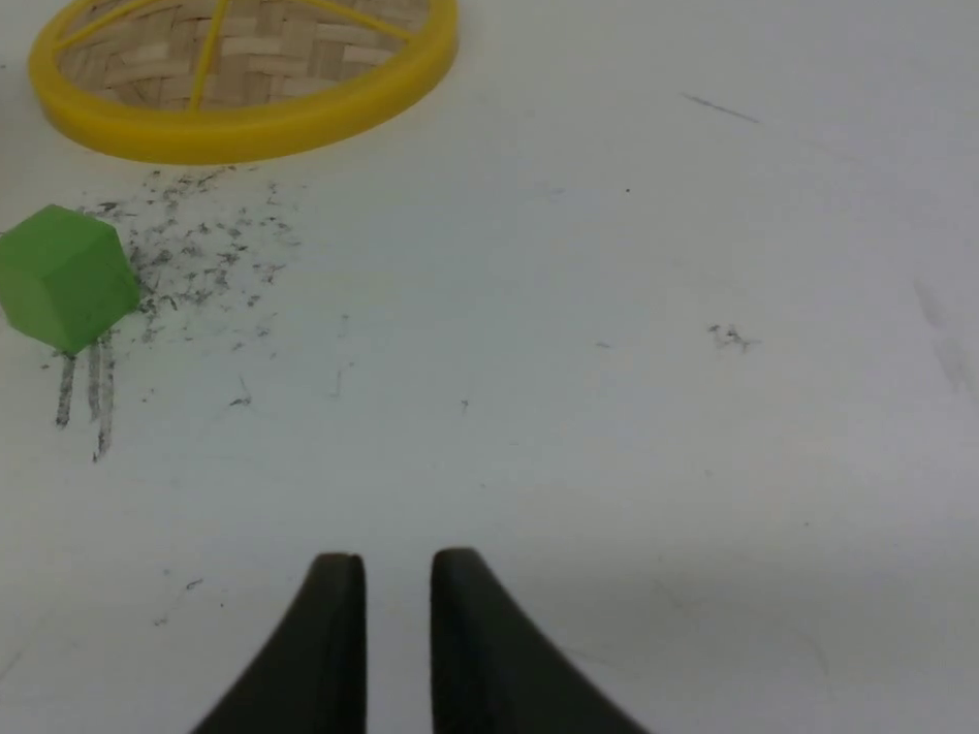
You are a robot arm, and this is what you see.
If you were aiming the camera, would you swing it left or right to put the woven yellow-rimmed lid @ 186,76 dead centre?
Options: right | left
left

To drag the woven yellow-rimmed lid toward the centre of the photo, which way should it be pulled, right or left?
Options: right | left
right

Which half of the photo would you search to find the small green cube @ 62,278, left or right?
Options: left | right
left

